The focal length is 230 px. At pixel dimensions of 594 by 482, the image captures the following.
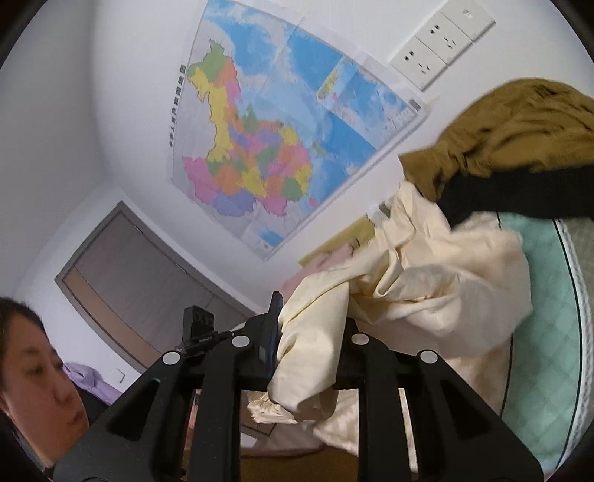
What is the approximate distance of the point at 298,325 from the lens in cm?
8.1

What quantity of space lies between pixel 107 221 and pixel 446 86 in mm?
1978

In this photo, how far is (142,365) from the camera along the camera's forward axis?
1.09 m

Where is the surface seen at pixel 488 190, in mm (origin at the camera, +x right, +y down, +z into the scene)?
(279, -74, 241)

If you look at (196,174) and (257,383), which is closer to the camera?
(257,383)

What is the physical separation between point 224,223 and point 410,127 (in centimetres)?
83.9

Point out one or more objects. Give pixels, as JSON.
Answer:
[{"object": "mint quilted mattress", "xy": [549, 334]}, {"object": "olive garment", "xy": [501, 129]}]

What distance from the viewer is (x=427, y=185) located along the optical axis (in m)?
0.32

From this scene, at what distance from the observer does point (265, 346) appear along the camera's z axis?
0.252 feet

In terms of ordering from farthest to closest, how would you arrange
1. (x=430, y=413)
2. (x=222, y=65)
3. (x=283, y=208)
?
1. (x=283, y=208)
2. (x=222, y=65)
3. (x=430, y=413)

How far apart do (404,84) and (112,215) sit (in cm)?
187.9

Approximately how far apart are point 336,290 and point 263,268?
105.4 centimetres

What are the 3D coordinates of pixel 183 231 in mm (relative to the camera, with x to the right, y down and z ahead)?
(-694, -62, 1259)

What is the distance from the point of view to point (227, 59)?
430 millimetres

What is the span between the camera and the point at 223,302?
1572 millimetres

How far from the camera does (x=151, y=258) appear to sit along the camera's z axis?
139.6 cm

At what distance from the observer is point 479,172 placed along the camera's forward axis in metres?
0.26

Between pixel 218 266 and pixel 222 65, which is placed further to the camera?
pixel 218 266
